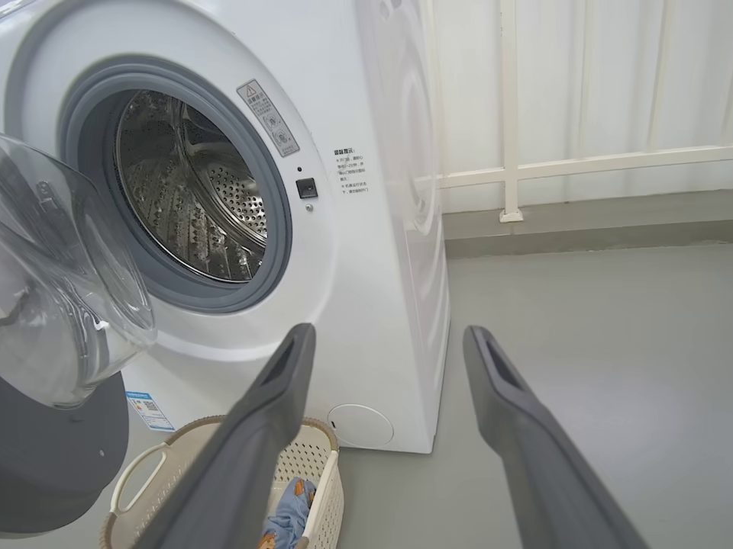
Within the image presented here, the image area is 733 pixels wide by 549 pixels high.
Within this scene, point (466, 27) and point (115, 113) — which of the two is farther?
point (466, 27)

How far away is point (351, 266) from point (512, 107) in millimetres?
824

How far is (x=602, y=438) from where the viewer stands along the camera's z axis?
0.560m

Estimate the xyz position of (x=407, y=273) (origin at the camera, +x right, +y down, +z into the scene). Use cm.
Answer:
(4.9, -0.1, 45.2)

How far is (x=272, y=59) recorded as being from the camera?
0.346 m

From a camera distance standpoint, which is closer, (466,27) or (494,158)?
(466,27)

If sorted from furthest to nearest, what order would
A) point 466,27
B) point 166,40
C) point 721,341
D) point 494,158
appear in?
point 494,158 > point 466,27 > point 721,341 > point 166,40

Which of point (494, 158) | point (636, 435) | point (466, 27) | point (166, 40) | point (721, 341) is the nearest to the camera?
point (166, 40)

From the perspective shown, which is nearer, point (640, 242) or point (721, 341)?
point (721, 341)

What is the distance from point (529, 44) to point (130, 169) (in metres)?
0.959

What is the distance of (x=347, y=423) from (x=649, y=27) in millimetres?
1103

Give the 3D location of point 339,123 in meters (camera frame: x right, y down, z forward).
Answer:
(-0.026, -0.143, 0.358)

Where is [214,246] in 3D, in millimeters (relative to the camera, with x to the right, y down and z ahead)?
(-257, -46, 647)

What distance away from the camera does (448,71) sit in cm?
102.4

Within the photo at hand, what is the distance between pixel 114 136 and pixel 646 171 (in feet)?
4.197

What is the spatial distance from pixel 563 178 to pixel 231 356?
106.7 centimetres

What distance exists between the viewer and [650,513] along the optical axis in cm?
45.6

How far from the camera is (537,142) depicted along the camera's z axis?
1.055 metres

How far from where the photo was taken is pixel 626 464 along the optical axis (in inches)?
20.34

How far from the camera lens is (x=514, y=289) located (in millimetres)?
971

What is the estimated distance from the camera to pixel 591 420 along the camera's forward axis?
592 millimetres

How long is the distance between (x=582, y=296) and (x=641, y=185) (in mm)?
482

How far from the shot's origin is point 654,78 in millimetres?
898
